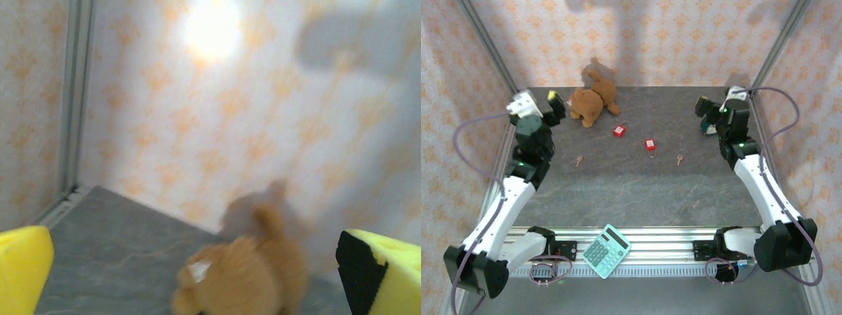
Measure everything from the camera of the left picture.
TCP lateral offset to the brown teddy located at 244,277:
right: 67 mm
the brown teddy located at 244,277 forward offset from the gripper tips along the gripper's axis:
185 mm
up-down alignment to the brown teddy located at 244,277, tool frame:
down: 247 mm
